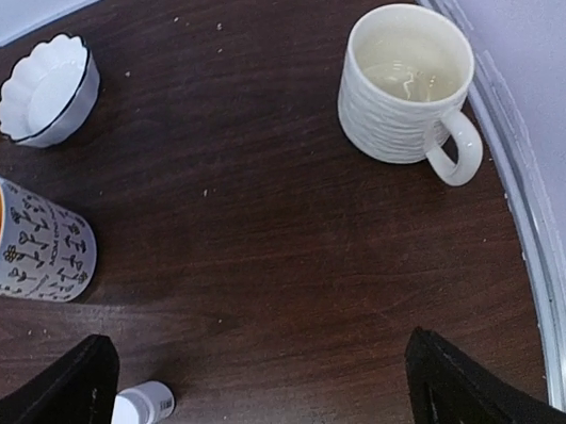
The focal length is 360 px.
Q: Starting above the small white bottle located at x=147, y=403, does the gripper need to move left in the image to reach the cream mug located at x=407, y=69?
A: No
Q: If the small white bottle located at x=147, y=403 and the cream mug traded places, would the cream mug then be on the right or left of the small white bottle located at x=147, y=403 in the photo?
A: Left
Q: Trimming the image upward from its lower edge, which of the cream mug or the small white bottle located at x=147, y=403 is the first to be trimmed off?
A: The small white bottle
